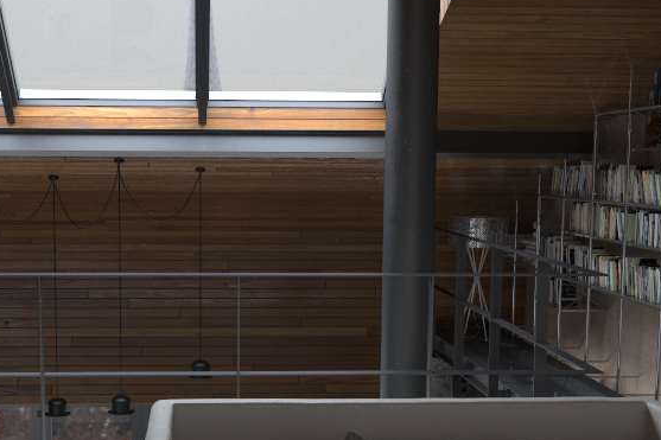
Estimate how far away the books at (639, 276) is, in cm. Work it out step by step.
Edges: (639, 258), (639, 299)
Physical span ≈ 25.9 cm
Span in pixels = 299 - 258 = 41 px
Focal length ≈ 1050 px
Depth = focal length · physical span / span in pixels = 1050 · 25.9 / 41 = 663.3 cm
